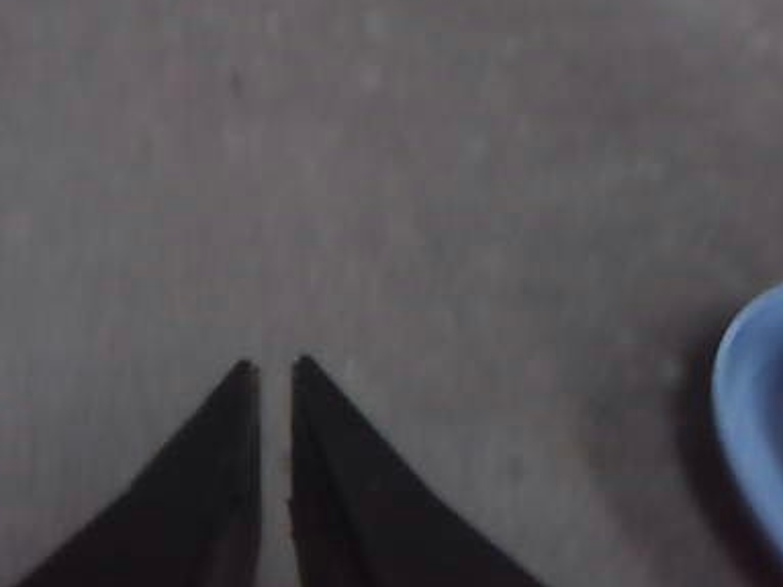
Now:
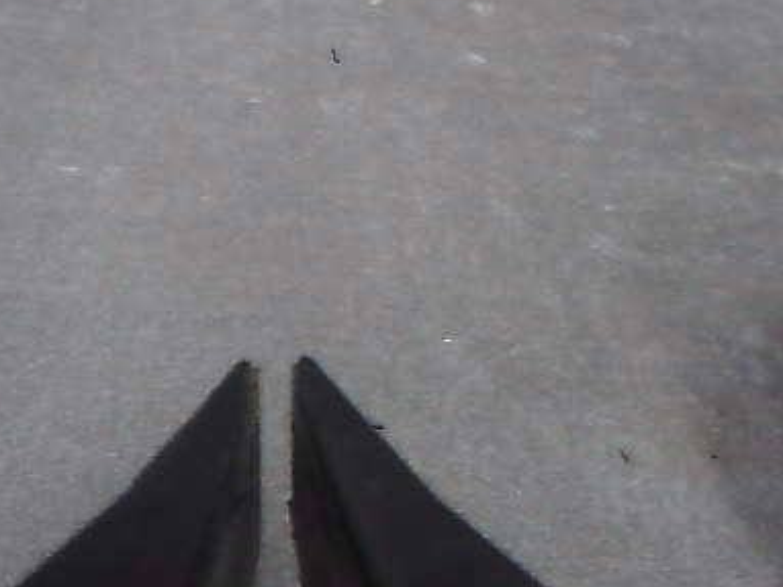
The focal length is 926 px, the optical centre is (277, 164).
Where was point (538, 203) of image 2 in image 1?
[432, 221]
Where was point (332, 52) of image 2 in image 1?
[233, 79]
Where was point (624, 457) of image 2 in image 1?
[513, 465]
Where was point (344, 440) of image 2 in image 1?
on the gripper
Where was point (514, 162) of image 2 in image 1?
[408, 182]
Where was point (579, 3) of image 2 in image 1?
[467, 14]
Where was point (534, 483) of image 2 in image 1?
hidden
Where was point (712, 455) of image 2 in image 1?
[591, 455]
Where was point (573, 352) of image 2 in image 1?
[465, 367]
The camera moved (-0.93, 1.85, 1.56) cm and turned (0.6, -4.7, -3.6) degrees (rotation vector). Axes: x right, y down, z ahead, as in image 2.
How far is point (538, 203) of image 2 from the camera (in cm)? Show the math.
Match in image 1: (432, 221)
Lens distortion: small
With the camera's turn undone = (432, 221) rotated by (-0.6, 4.7, 3.6) degrees = (507, 244)
Shift in y = 244 - 203 = 41 px
Pixels from centre = 244 - 164 = 80 px
Depth = (focal length × move down - pixels from centre × move ahead) / shift = (926 × 1.85 - 80 × 1.56) / 41 = (1713.1 - 124.8) / 41 = 1588.3 / 41 = 38.7 cm
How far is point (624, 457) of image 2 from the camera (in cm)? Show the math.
Match in image 1: (513, 465)
Lens distortion: small
With the camera's turn undone = (513, 465) rotated by (-0.6, 4.7, 3.6) degrees = (576, 500)
Shift in x = 576 - 624 = -48 px
Pixels from centre = 576 - 277 = 299 px
Depth = (focal length × move right - pixels from centre × move ahead) / shift = (926 × (-0.93) - 299 × 1.56) / (-48) = (-861.18 - 466.44) / (-48) = -1327.62 / (-48) = 27.7 cm
